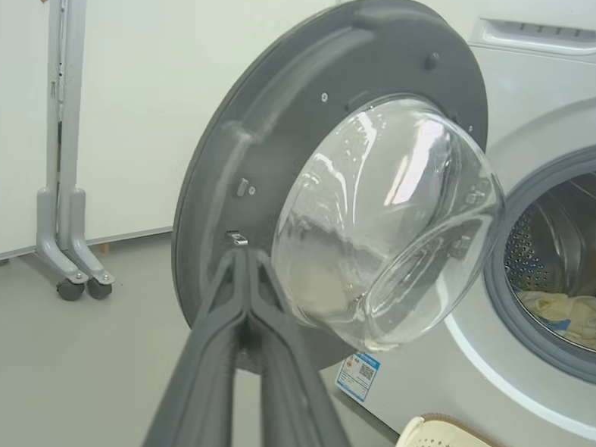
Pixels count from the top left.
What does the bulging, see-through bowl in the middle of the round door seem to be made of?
Clear glass or plastic

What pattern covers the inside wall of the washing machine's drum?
Rows of small holes

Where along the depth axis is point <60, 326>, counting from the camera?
That's 80 centimeters.

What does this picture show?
A gripper is in front of the open round door of a white front-loading washing machine, with some cloth inside the drum and a wheeled stand off to the left.

